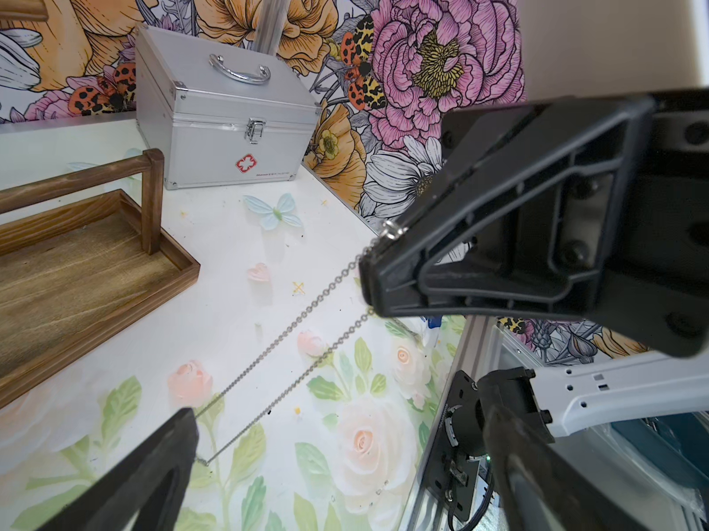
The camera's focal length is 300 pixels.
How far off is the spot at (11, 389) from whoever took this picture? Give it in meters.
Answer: 0.249 m
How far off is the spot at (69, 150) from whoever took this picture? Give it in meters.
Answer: 0.425 m
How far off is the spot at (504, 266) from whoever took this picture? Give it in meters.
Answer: 0.110 m
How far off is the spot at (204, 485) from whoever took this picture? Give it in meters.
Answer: 0.293 m
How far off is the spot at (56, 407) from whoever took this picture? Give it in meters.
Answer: 0.272 m
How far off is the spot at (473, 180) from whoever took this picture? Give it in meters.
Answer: 0.085 m
